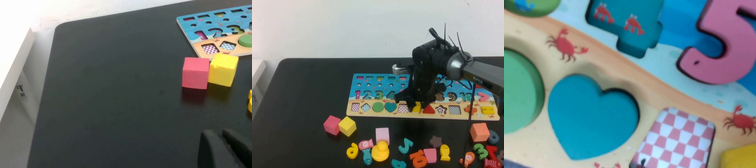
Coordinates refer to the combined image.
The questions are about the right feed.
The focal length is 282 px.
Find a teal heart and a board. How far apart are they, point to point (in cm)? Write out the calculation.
Teal heart: pixel (590, 114), depth ≈ 9.0 cm
Board: pixel (658, 96), depth ≈ 9.4 cm
Gap across the image ≈ 2.3 cm
Depth gap = 9.4 - 9.0 = 0.4 cm
Straight-line distance = √(gap across the image² + depth gap²) = √(2.3² + 0.4²) = 2.3 cm
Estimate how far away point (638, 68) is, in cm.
9.2
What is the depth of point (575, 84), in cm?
8.8
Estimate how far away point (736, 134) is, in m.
0.10
